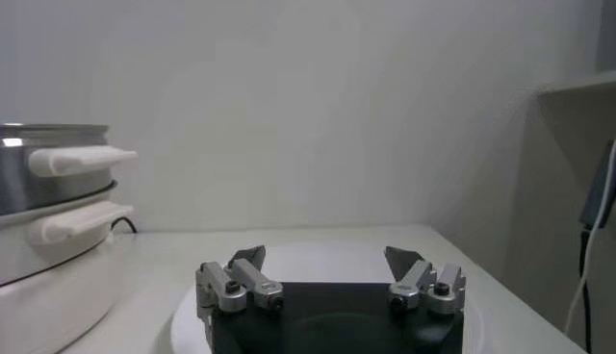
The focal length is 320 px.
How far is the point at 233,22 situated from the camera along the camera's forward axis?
0.603 meters

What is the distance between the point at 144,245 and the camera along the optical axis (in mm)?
590

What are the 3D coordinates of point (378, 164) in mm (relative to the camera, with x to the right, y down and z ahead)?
(139, -28, 654)

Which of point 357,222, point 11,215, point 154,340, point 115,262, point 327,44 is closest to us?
point 11,215

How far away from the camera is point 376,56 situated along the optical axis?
61.8 centimetres

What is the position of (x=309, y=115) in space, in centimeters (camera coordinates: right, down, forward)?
(-0.4, -12.6, 63.5)

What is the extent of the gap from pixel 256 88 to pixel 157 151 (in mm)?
240

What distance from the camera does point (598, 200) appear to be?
44.5 centimetres

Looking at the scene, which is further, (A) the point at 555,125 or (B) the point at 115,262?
(A) the point at 555,125

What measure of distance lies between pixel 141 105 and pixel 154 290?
0.386 meters

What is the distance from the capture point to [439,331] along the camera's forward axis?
0.129 metres

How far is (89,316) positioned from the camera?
0.329 metres

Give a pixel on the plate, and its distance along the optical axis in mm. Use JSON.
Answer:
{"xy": [327, 265], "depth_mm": 471}

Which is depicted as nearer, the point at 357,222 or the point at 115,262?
the point at 115,262

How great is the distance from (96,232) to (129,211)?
41mm

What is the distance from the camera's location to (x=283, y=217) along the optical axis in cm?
66.7

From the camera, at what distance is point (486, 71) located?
0.629 metres

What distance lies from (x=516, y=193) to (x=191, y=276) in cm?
66.3
